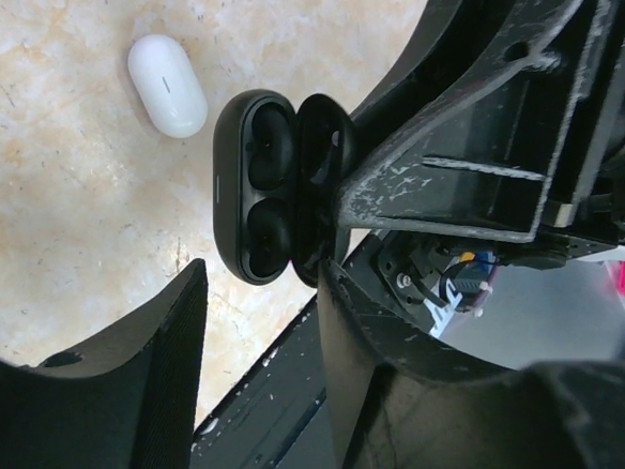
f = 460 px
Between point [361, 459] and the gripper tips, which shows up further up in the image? the gripper tips
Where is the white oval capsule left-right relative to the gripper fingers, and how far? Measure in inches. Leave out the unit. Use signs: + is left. 2.5
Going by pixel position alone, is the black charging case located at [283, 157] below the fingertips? no
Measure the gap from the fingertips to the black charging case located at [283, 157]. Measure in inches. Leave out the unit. 1.5
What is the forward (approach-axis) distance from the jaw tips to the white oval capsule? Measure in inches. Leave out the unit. 6.6
